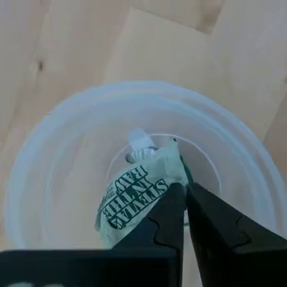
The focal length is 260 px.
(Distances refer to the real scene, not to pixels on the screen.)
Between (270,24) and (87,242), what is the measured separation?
0.523 ft

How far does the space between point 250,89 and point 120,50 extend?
0.243 feet

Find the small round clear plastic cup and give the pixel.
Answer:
(44, 167)

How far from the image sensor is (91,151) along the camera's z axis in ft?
0.507

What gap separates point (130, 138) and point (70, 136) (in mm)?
37

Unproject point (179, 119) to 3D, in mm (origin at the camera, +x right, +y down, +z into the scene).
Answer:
(20, -13, 140)

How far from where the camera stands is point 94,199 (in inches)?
6.15

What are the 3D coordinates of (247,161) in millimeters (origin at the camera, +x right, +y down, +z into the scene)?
(55, 9, 133)

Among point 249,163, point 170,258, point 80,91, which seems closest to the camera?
point 170,258

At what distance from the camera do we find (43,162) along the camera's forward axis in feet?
0.532

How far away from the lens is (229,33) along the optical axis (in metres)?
0.131

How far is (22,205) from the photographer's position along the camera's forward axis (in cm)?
16.8

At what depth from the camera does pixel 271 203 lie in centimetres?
13.2

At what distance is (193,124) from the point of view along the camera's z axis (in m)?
0.139

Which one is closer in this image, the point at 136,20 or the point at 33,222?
the point at 136,20

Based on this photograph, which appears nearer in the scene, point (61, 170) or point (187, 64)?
point (187, 64)

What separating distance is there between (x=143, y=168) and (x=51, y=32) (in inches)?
4.04

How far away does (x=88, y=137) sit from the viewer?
0.154 metres
